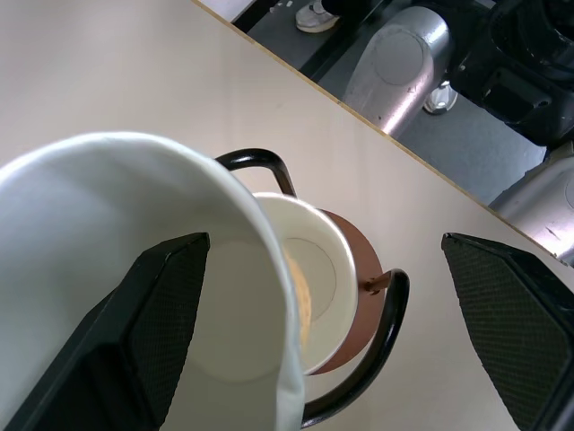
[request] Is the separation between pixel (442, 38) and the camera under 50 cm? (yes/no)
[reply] Yes
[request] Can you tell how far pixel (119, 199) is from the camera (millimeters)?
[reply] ~90 mm
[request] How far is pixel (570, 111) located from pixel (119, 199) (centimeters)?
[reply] ~37.5 cm
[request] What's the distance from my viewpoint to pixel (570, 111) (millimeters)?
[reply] ~307 mm
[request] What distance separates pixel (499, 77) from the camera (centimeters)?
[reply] ~32.1 cm
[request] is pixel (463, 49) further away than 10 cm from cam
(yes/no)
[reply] Yes
